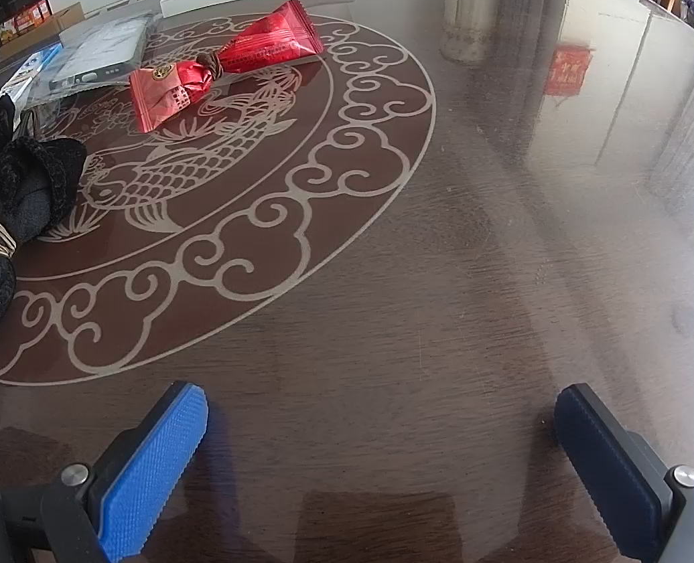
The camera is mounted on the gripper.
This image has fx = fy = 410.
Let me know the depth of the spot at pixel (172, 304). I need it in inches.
About 6 in.
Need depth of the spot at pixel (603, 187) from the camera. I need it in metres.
About 0.16 m.
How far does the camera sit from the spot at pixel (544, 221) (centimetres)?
About 15 cm.
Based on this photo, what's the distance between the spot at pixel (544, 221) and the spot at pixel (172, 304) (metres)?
About 0.15 m.
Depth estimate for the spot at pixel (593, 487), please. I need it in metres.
About 0.08 m.
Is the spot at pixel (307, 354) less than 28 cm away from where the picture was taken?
Yep.
